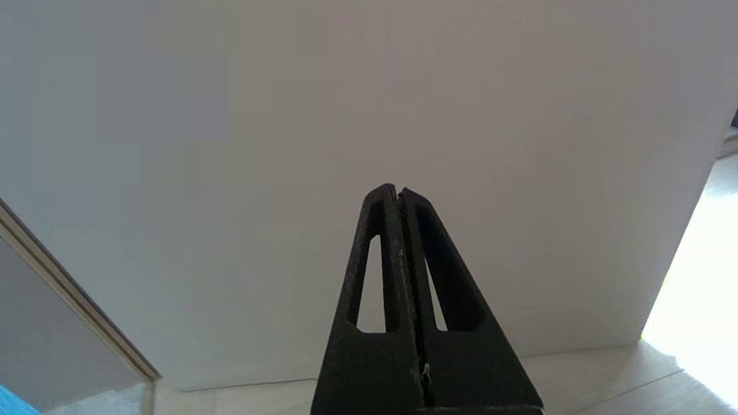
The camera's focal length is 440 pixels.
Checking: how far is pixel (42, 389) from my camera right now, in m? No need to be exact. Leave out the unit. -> 0.95
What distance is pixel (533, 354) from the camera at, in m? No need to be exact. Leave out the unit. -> 0.84
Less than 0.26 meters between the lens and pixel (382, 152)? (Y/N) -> N
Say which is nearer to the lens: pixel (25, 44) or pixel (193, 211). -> pixel (25, 44)
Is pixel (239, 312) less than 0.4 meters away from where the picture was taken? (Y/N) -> N
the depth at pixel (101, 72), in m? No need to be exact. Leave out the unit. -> 0.46
